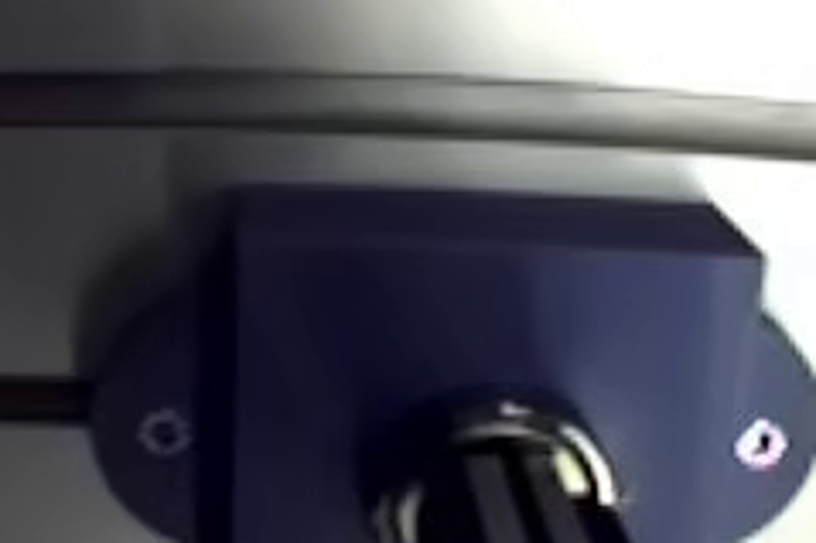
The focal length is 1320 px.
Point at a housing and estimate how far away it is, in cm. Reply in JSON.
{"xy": [476, 291], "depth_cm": 17.8}
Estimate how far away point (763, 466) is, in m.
0.20
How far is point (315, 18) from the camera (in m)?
0.18
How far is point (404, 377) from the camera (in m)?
0.18
